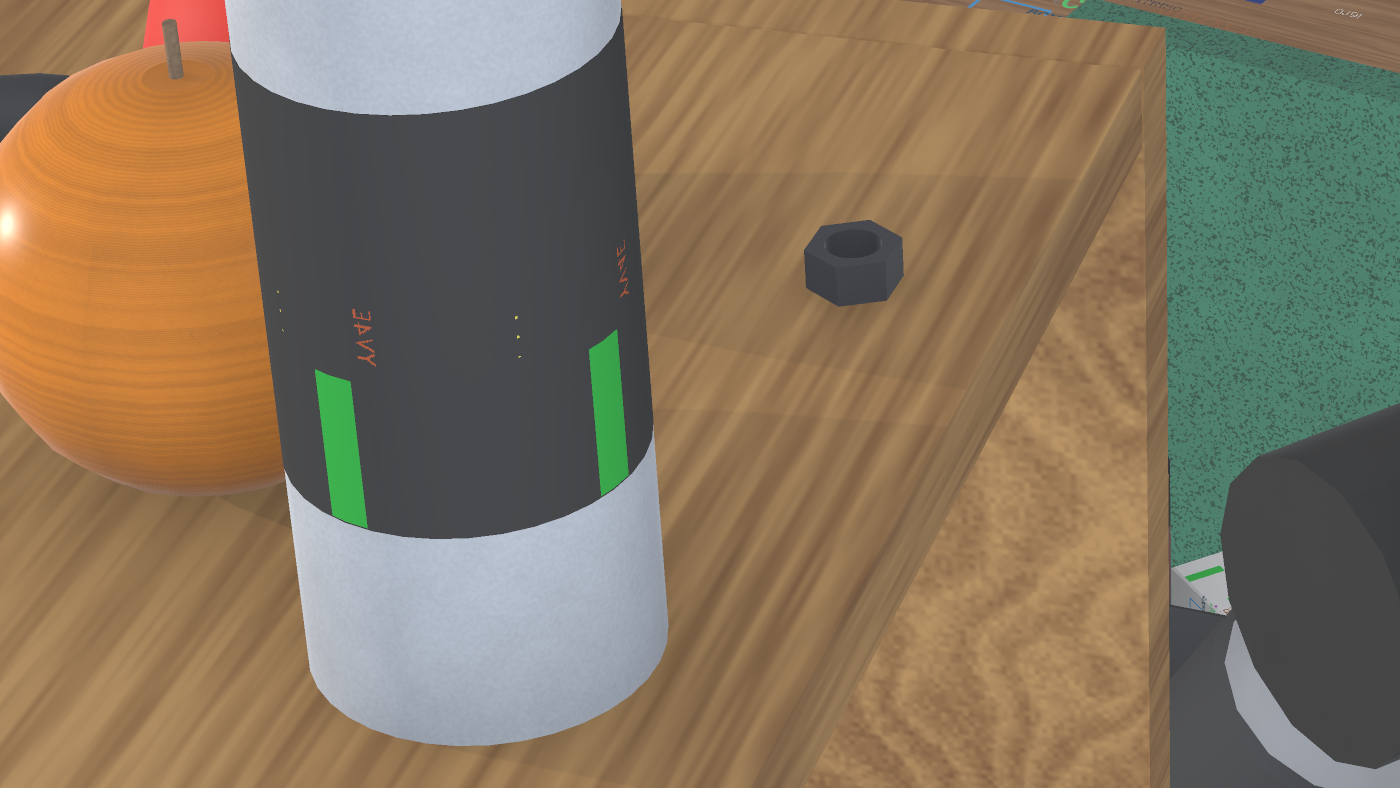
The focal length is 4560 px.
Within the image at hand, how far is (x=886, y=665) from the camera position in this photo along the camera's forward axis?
3.327 feet

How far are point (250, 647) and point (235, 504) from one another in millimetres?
45

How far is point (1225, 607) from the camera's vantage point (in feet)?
5.372

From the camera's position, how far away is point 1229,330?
1688 mm

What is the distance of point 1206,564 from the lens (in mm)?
1661

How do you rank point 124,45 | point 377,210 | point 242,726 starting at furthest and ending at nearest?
point 124,45, point 242,726, point 377,210

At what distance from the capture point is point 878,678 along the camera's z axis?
1017 millimetres

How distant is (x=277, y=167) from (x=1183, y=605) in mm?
1009

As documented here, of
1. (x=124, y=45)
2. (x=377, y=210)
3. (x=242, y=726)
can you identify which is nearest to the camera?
(x=377, y=210)

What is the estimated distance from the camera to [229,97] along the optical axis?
2.517 ft

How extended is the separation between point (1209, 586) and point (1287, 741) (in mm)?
446

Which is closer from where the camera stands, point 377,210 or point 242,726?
point 377,210

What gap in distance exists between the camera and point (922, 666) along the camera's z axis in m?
1.011

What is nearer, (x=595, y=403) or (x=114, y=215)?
(x=595, y=403)

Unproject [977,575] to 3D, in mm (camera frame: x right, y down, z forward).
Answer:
(60, 40, 993)

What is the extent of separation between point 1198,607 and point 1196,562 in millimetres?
21

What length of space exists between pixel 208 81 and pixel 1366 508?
1.461ft

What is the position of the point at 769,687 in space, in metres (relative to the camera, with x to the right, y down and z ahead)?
(0.011, 0.048, 0.741)

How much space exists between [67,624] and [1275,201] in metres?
0.940

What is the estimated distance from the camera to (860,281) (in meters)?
0.839

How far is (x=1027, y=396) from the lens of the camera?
96.4 cm

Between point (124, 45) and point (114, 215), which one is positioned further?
point (124, 45)

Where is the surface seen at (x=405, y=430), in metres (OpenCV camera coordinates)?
(-0.045, 0.006, 0.701)
